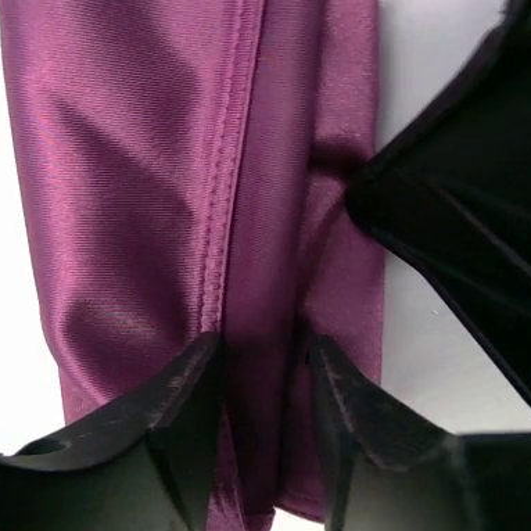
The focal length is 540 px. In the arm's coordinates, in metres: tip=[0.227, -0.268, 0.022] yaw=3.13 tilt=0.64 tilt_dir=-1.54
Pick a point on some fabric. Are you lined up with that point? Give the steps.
Fabric: pixel (192, 82)
Spot straight below the gripper: (265, 344)
Offset right in the picture ≈ -0.017 m
Offset up in the picture ≈ 0.068 m
Picture right, in the arm's axes = (cos(yaw), sin(yaw)) = (cos(3.13), sin(3.13)) = (-1.000, 0.012)
Picture up, in the arm's axes = (-sin(yaw), cos(yaw)) = (-0.012, -1.000)
Move = offset right * picture right + offset up * picture up = -0.017 * (-1.000, 0.012) + 0.068 * (-0.012, -1.000) = (0.016, -0.068) m
New position = tip + move = (0.227, -0.268) + (0.016, -0.068) = (0.243, -0.336) m
Distance to move = sqrt(0.016^2 + (-0.068)^2) = 0.070 m
Lined up (within 0.02 m)? 0.070 >= 0.02, so no
